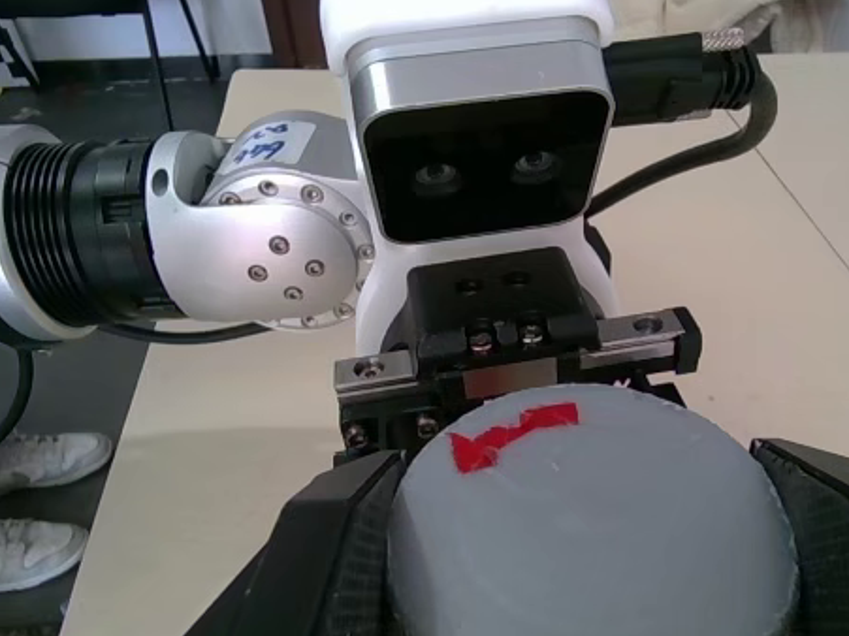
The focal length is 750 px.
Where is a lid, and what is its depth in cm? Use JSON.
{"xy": [586, 533], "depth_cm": 8.3}
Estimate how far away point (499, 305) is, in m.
0.147
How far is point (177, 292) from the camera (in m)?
0.215
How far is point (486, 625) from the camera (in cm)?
7.7
